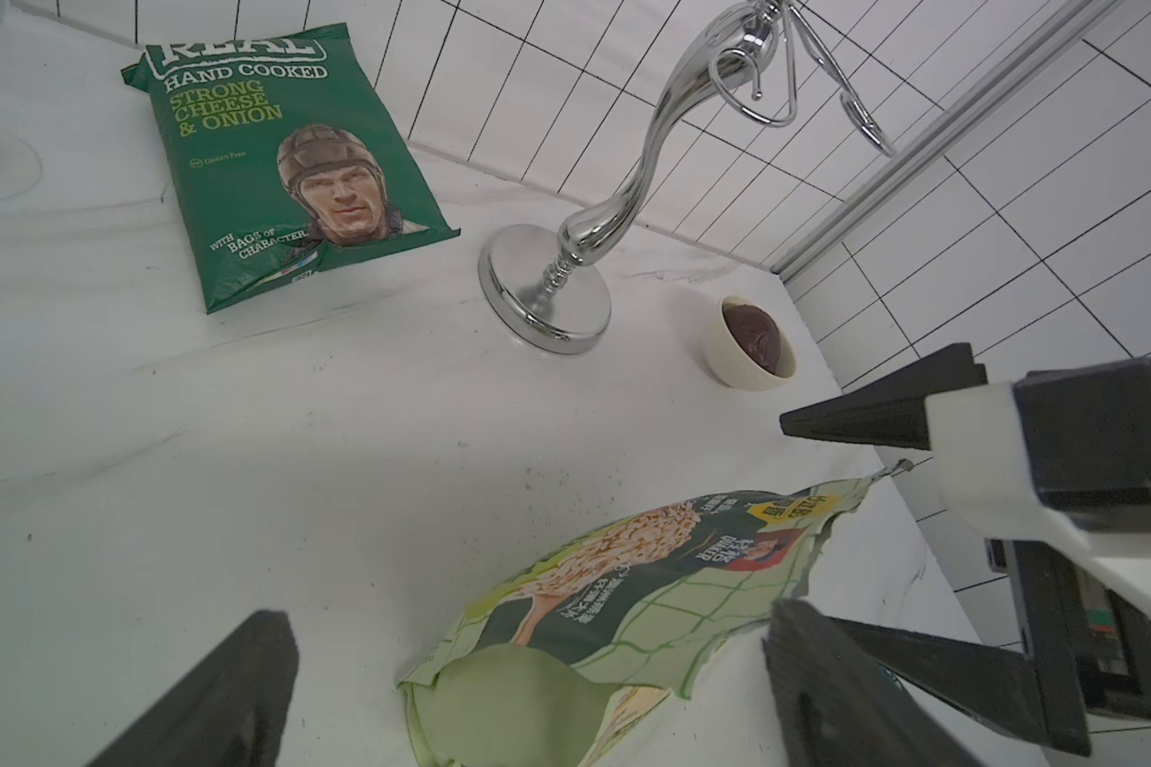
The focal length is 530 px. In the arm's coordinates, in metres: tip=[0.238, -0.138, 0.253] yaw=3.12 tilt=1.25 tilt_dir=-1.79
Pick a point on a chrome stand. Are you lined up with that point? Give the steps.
Chrome stand: pixel (543, 284)
Where the gripper would land if it went straight down: (256, 753)
Offset right in the image ~ 0.163 m
Offset up in the image ~ 0.350 m
Image right, in the arm's axes = (cos(yaw), sin(yaw)) = (cos(3.12), sin(3.12)) = (-1.000, 0.022)
Image up, in the arm's axes = (-sin(yaw), cos(yaw)) = (-0.022, -1.000)
Move = offset right * image right + offset up * image up = 0.163 * (-1.000, 0.022) + 0.350 * (-0.022, -1.000) = (-0.171, -0.346) m
New position = tip + move = (0.238, -0.138) + (-0.171, -0.346) = (0.067, -0.484) m
Distance to move = sqrt((-0.171)**2 + (-0.346)**2) = 0.386 m
Lined up (within 0.02 m)? 0.386 >= 0.02, so no
